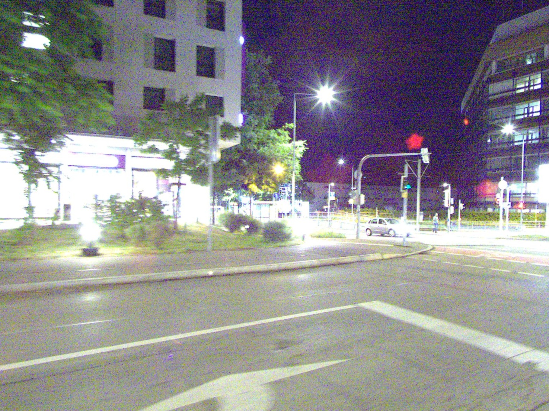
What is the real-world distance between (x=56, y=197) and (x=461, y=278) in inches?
739

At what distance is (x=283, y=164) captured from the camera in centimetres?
3284

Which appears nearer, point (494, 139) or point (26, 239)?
point (26, 239)

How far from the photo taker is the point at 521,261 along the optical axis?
38.1ft

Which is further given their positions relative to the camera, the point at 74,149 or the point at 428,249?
the point at 74,149

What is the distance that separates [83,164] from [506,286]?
19128 millimetres

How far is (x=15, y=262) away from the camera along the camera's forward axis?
24.2 feet

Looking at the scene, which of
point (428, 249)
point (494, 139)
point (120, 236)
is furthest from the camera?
point (494, 139)

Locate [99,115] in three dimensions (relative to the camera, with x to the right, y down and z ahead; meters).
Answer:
(-4.44, -2.20, 9.04)

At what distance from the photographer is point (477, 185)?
66.3 meters

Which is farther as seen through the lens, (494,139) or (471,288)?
(494,139)

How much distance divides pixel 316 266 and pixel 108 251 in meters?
5.38

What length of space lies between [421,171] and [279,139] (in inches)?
700

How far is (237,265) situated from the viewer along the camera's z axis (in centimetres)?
845

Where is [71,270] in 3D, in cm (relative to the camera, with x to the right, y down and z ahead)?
(-400, 124, 696)

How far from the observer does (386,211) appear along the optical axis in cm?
7478

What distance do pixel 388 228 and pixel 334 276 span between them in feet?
69.9

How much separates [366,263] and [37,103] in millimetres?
8584

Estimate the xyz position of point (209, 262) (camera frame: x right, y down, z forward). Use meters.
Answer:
(-1.54, 1.30, 8.54)

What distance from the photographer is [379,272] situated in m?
8.68

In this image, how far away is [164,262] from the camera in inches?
324

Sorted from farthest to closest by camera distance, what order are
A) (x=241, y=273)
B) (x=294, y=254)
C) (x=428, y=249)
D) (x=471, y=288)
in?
1. (x=428, y=249)
2. (x=294, y=254)
3. (x=241, y=273)
4. (x=471, y=288)

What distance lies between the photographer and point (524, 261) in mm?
11446
